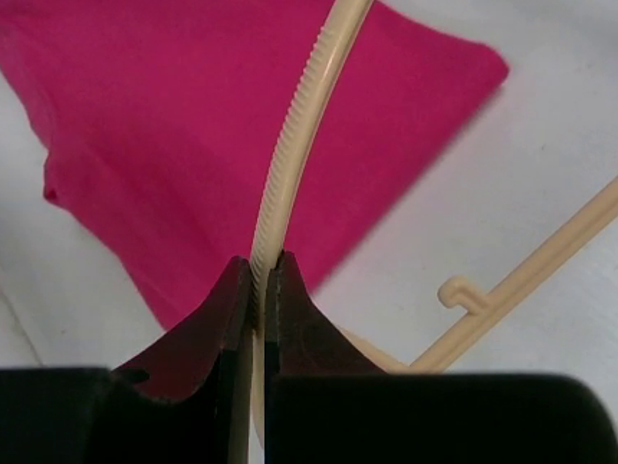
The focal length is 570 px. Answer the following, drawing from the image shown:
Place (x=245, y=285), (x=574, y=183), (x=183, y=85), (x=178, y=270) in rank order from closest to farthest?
1. (x=245, y=285)
2. (x=574, y=183)
3. (x=178, y=270)
4. (x=183, y=85)

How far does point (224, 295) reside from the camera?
0.112m

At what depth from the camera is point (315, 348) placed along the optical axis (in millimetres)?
86

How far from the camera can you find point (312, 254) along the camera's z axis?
1.176 ft

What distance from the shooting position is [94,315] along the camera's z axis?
0.431 m

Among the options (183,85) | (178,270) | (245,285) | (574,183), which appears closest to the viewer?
(245,285)

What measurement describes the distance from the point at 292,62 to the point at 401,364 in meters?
0.225

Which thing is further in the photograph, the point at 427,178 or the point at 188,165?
the point at 188,165

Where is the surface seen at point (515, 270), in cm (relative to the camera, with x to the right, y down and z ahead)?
(11.6, 2.2, 32.7)

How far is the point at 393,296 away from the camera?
1.147 feet

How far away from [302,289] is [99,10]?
493 mm

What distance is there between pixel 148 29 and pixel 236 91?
0.126m

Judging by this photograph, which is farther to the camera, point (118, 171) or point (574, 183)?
point (118, 171)

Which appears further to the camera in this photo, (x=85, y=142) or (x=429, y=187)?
(x=85, y=142)

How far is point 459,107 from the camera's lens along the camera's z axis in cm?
34.5

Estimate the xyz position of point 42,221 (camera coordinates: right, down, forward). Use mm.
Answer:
(-230, -8, 480)

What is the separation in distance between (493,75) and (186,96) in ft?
0.760

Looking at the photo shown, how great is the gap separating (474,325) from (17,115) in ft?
1.508

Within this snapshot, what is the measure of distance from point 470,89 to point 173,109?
0.228 m

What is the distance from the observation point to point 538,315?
0.317 meters

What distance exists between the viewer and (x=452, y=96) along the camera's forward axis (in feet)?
1.148

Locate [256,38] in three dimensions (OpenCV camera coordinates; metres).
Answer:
(-0.041, -0.151, 0.432)

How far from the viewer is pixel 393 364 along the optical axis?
1.108 feet
